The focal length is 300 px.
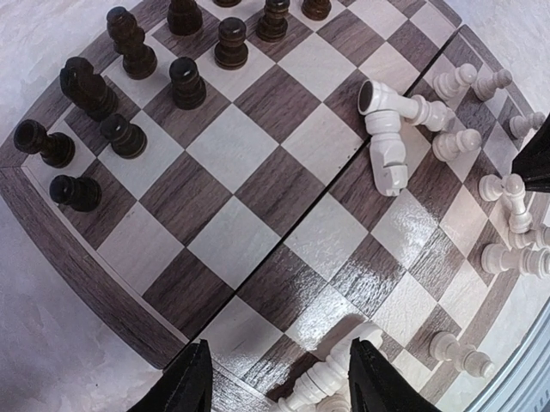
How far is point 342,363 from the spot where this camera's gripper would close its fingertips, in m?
0.041

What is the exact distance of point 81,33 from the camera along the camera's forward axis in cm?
14.6

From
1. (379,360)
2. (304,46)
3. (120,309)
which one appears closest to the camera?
(379,360)

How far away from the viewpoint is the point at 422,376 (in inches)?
5.52

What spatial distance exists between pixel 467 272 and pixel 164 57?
200 mm

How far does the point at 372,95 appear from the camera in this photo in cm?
12.5

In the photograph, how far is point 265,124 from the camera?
0.441 feet

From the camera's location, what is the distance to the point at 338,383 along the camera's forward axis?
117 millimetres

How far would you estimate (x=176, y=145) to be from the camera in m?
0.128

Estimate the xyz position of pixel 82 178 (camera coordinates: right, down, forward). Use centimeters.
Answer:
(-8.2, -1.2, 11.1)

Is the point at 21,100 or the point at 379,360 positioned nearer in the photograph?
the point at 379,360

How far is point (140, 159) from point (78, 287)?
2.63 inches

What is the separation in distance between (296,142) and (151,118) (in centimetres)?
6.8

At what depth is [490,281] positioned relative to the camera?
15.1 centimetres

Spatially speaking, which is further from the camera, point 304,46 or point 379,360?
point 304,46

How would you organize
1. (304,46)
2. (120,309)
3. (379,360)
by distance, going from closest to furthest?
(379,360), (120,309), (304,46)

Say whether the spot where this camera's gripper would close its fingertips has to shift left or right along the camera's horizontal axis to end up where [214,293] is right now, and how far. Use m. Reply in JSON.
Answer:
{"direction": "left", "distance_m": 0.028}

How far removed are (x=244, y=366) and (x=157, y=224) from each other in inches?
2.97

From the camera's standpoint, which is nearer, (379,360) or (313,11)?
(379,360)

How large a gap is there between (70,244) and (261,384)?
0.362 feet

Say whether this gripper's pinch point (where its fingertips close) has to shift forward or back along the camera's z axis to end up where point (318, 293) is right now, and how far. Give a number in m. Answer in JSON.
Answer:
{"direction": "forward", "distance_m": 0.039}

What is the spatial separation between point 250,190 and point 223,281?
0.135ft

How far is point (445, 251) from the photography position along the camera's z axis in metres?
0.146

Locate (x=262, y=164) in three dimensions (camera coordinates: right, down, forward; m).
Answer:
(-0.006, -0.019, 0.133)

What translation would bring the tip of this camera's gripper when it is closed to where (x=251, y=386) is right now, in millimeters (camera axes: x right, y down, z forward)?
(-13, 34, 31)

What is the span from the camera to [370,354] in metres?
0.080

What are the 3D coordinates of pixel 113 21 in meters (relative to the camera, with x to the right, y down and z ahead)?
(-0.061, -0.070, 0.088)
